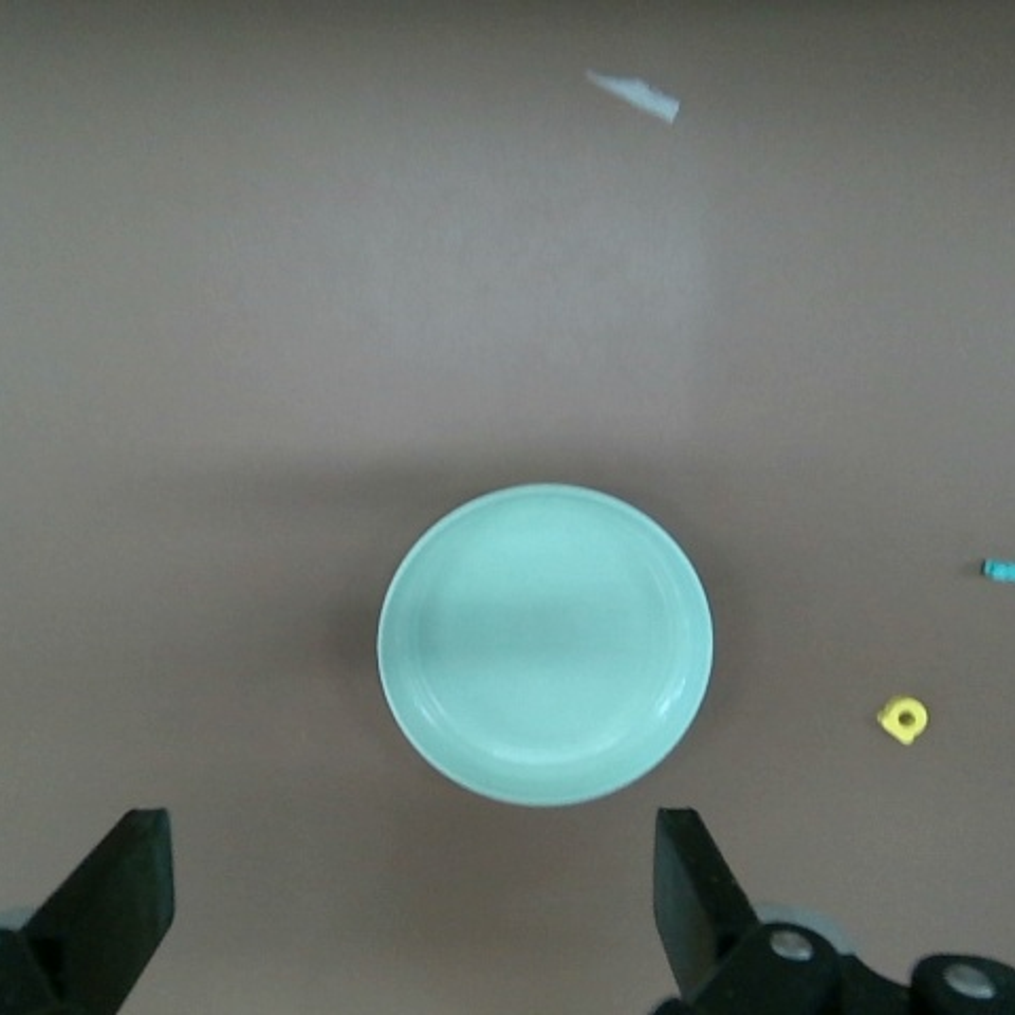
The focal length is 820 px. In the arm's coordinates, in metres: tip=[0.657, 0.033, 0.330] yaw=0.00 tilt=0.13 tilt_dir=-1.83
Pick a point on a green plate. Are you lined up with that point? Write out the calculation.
Green plate: pixel (546, 648)
Going straight down, the gripper lands at: (467, 510)
Gap right in the picture ≈ 0.046 m
Gap up in the picture ≈ -0.091 m
Picture right, in the arm's axes = (cos(yaw), sin(yaw)) = (cos(0.00), sin(0.00)) = (1.000, 0.000)
Picture up, in the arm's axes = (-sin(yaw), cos(yaw)) = (0.000, 1.000)
Move = gap right × picture right + gap up × picture up = 0.046 × (1.000, 0.000) + (-0.091) × (0.000, 1.000) = (0.046, -0.091) m
Target = tip + move = (0.657, 0.033) + (0.046, -0.091) = (0.703, -0.058) m
Length of the move = √(0.046² + (-0.091)²) = 0.102 m
Lined up (within 0.02 m)? 0.102 ≥ 0.02, so no
